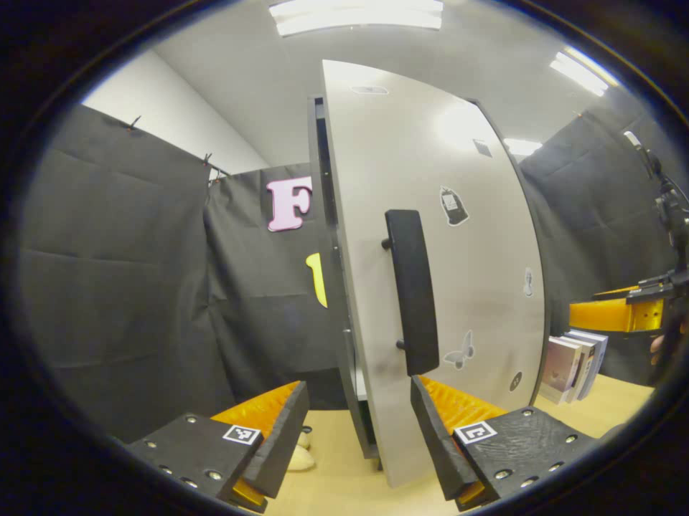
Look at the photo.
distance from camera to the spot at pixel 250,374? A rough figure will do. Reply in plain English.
The estimated depth of the spot at pixel 250,374 from the camera is 33 inches.
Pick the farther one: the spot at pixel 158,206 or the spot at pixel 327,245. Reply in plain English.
When the spot at pixel 158,206 and the spot at pixel 327,245 are compared by camera distance, the farther is the spot at pixel 158,206.
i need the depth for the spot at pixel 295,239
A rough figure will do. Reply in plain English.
The spot at pixel 295,239 lies at roughly 42 inches from the camera.
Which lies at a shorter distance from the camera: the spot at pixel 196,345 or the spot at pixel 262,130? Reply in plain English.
Looking at the spot at pixel 196,345 and the spot at pixel 262,130, what sits nearer the lens is the spot at pixel 196,345.
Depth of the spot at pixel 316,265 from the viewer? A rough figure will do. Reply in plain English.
The spot at pixel 316,265 appears at a camera distance of 40 inches.
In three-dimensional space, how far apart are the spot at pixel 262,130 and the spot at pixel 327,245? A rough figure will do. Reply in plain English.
As the crow flies, the spot at pixel 262,130 to the spot at pixel 327,245 is 113 inches.
